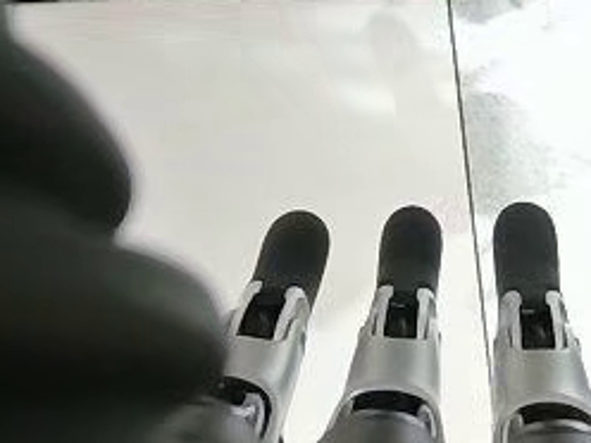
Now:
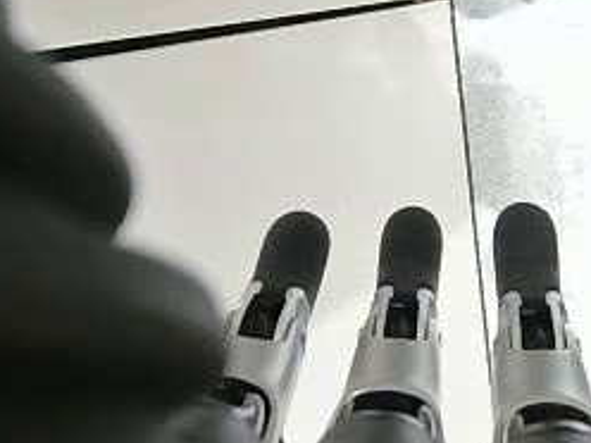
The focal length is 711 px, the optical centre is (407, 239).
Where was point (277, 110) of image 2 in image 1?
[271, 80]
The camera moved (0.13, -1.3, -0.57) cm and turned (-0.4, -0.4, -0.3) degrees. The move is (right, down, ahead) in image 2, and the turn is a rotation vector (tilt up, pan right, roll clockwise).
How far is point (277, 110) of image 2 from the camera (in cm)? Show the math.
Same point in image 1: (271, 80)
Lens distortion: small
Corrected for the turn = (271, 80) rotated by (0.4, 0.4, 0.3) degrees = (277, 74)
Disparity in y = 74 - 110 = -36 px
Pixels from centre = 74 - 239 = -165 px
Depth = (focal length * move down - pixels from centre * move ahead) / disparity = (711 * (-1.3) - (-165) * (-0.57)) / (-36) = (-924.3 - 94.05) / (-36) = -1018.35 / (-36) = 28.3 cm
